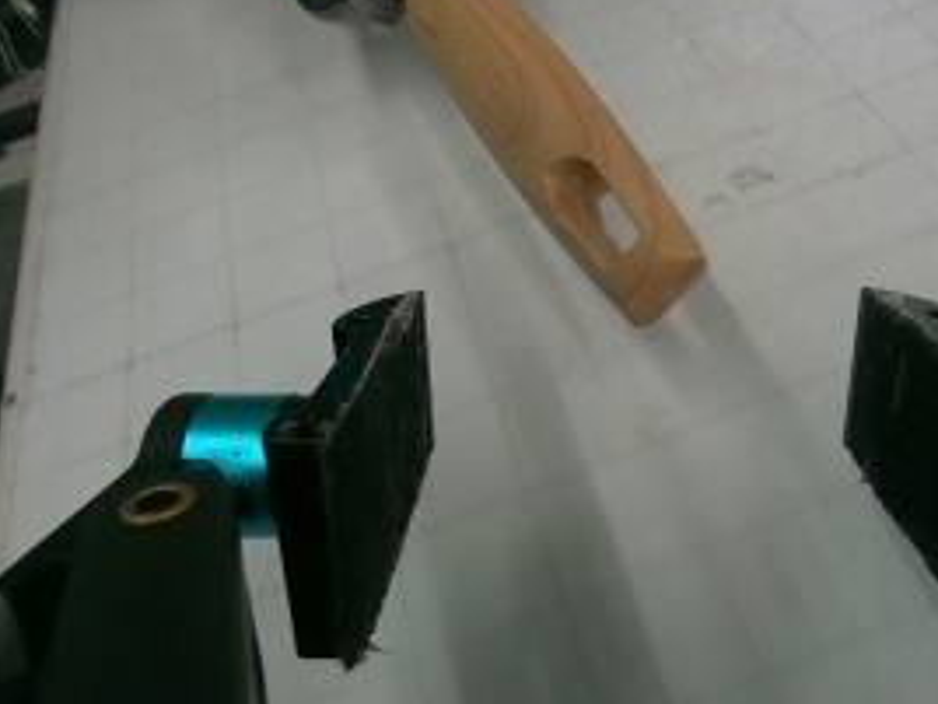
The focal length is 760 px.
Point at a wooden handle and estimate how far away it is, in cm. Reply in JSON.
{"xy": [554, 138], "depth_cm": 13.5}
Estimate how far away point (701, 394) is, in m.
0.133
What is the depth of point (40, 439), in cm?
15.2
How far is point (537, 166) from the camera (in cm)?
13.9
